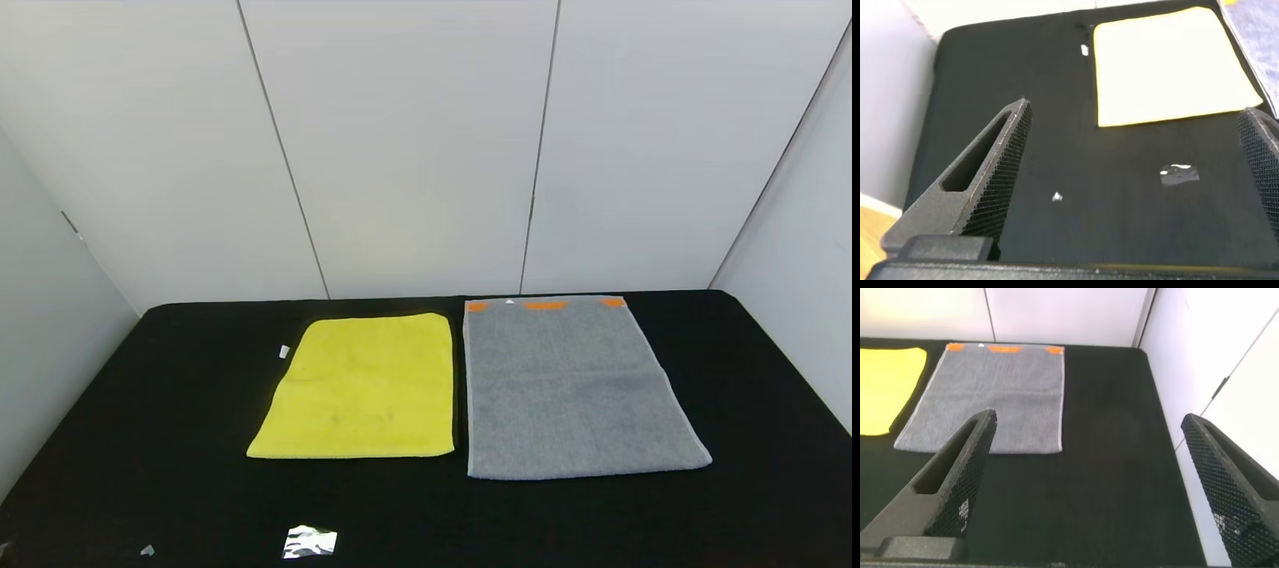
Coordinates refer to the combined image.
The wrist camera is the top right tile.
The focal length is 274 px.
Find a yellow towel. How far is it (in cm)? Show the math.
Location: (1169, 67)
Edge pixels: (1096, 75), (1235, 56)
Size in the image = sqrt((1235 - 1096)**2 + (75 - 56)**2) = 140 px
Actual size ~ 28.8 cm
Distance from the camera = focal length * actual size / size in the image = 274 * 28.8 / 140 = 56.4 cm
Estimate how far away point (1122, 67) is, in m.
0.554
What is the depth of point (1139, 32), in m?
0.601
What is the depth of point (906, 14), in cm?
55.8
